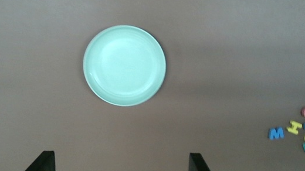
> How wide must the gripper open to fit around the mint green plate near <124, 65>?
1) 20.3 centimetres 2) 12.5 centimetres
1) 20.3 centimetres
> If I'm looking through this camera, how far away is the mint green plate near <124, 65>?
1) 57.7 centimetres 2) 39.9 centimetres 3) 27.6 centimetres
1) 57.7 centimetres
